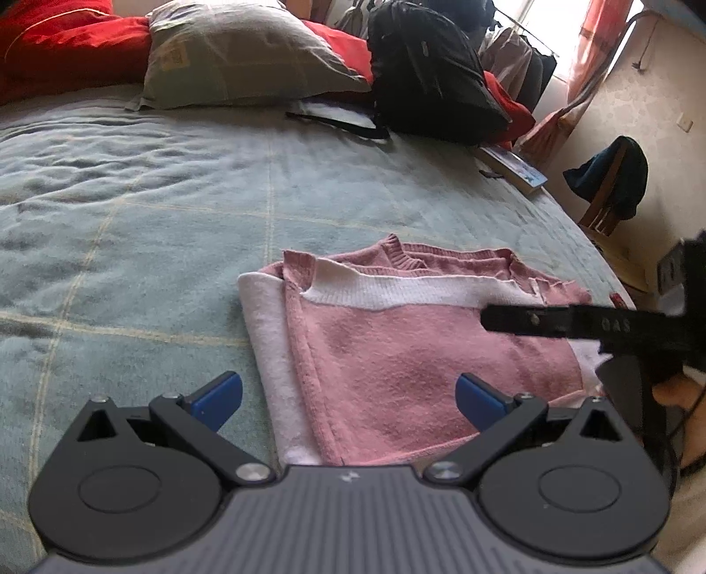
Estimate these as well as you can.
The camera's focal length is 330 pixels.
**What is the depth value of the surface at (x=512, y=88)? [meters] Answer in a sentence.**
The surface at (x=512, y=88) lies at roughly 1.577 meters from the camera.

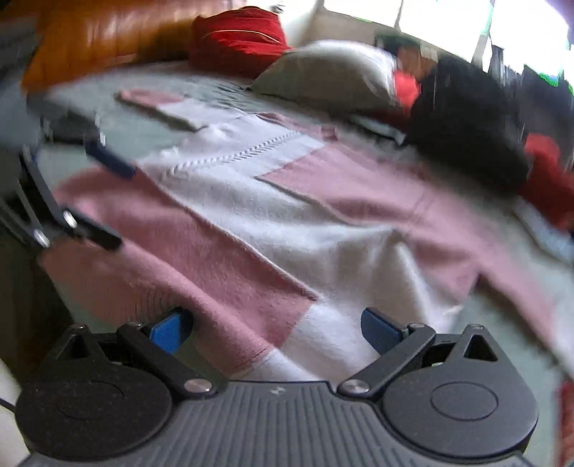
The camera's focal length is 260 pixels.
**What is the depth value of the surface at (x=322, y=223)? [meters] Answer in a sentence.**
The surface at (x=322, y=223) lies at roughly 0.265 meters from the camera.

